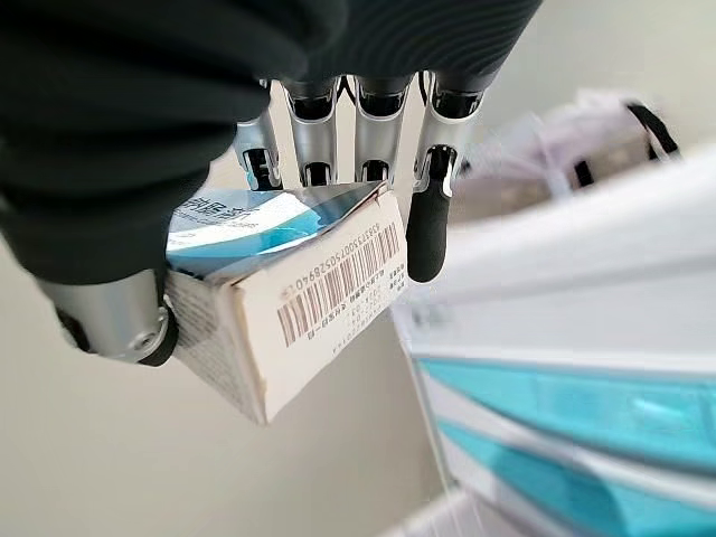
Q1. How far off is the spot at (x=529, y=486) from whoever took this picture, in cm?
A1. 39.4

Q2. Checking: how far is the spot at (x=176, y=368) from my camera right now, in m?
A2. 0.587

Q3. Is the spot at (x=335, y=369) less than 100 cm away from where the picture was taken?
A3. Yes

